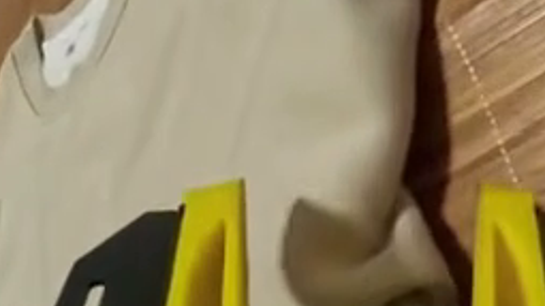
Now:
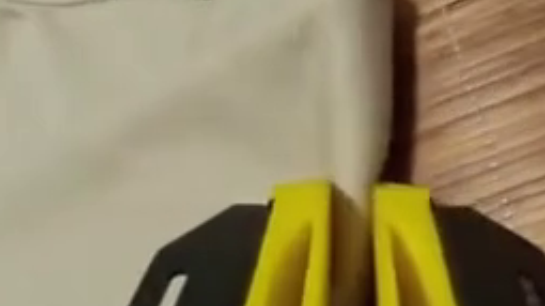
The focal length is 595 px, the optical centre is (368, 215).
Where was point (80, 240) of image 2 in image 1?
[241, 9]
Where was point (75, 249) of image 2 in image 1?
[238, 16]
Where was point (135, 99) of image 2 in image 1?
out of view
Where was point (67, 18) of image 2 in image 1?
out of view
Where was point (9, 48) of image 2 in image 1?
out of view
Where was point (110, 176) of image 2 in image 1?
out of view
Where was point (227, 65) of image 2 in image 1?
out of view
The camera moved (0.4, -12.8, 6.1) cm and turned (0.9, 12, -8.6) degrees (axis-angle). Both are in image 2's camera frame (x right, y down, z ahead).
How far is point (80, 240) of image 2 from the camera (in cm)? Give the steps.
In image 1: (241, 9)
Lens distortion: too large to triangulate
Depth by eye ≈ 22.4 cm
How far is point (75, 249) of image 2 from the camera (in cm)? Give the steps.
In image 1: (238, 16)
Lens distortion: too large to triangulate
Depth by eye ≈ 22.4 cm
